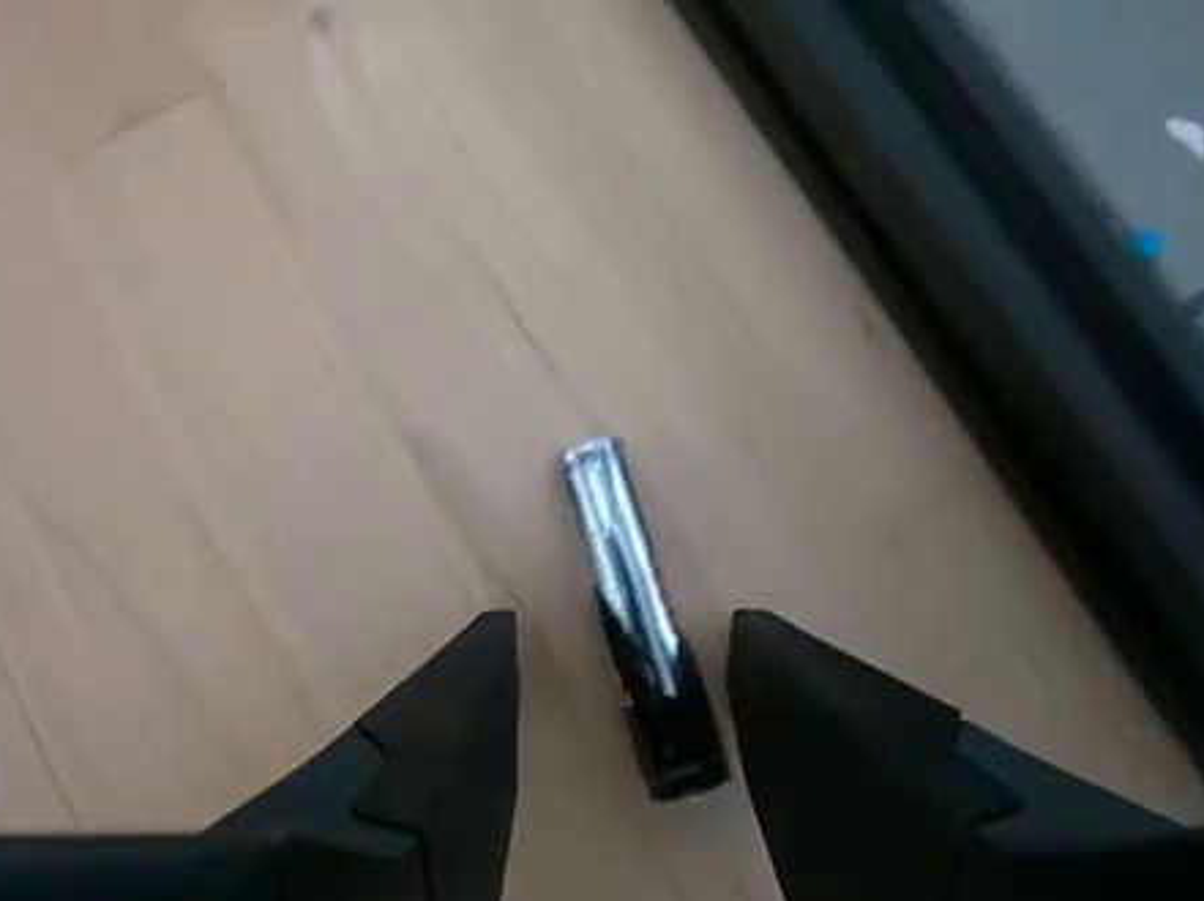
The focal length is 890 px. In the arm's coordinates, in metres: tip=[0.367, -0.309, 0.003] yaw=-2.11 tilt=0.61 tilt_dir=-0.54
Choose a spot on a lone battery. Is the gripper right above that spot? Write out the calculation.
Lone battery: pixel (634, 615)
Where the gripper would land: (626, 644)
Gap right in the image ≈ 0.001 m
Gap up in the image ≈ 0.003 m
Image right, in the arm's axes = (cos(yaw), sin(yaw)) = (cos(-2.11), sin(-2.11)) = (-0.513, -0.858)
Image up, in the arm's axes = (-sin(yaw), cos(yaw)) = (0.858, -0.513)
Move = gap right × image right + gap up × image up = 0.001 × (-0.513, -0.858) + 0.003 × (0.858, -0.513) = (0.002, -0.002) m
New position = tip + move = (0.367, -0.309) + (0.002, -0.002) = (0.369, -0.311) m
Length of the move = √(0.002² + (-0.002)²) = 0.003 m
Lined up (within 0.02 m)? 0.003 < 0.02, so yes
